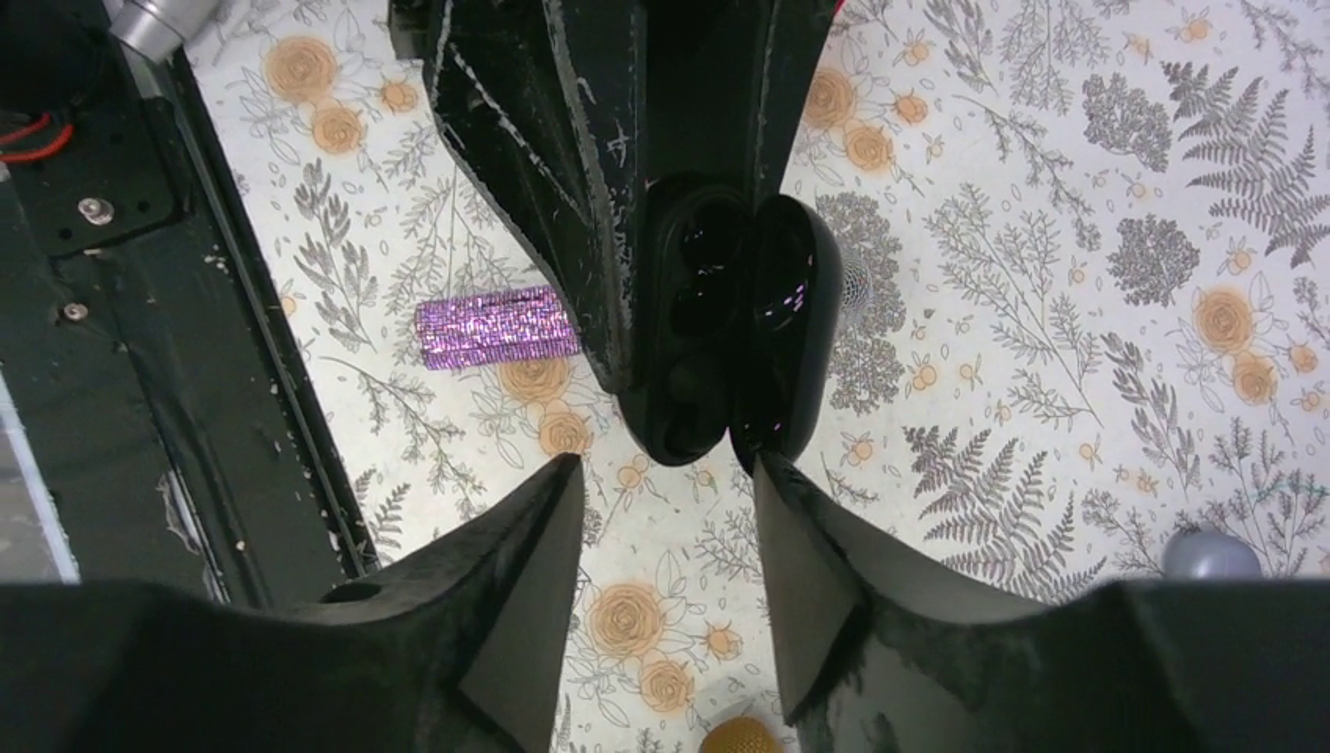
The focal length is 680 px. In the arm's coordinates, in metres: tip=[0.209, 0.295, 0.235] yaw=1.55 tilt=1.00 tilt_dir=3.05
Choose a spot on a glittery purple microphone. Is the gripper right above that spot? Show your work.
Glittery purple microphone: pixel (496, 328)
Where the gripper would land: (665, 467)
Offset right in the picture ~ -0.068 m
Offset up in the picture ~ 0.071 m
Picture right, in the arm's axes = (cos(yaw), sin(yaw)) = (cos(1.55), sin(1.55)) = (0.021, 1.000)
Picture up, in the arm's axes = (-sin(yaw), cos(yaw)) = (-1.000, 0.021)
Move = offset right * picture right + offset up * picture up = -0.068 * (0.021, 1.000) + 0.071 * (-1.000, 0.021) = (-0.072, -0.067) m
New position = tip + move = (0.209, 0.295) + (-0.072, -0.067) = (0.137, 0.228) m
Distance to move = sqrt((-0.072)**2 + (-0.067)**2) = 0.098 m
Lined up (within 0.02 m)? 0.098 >= 0.02, so no
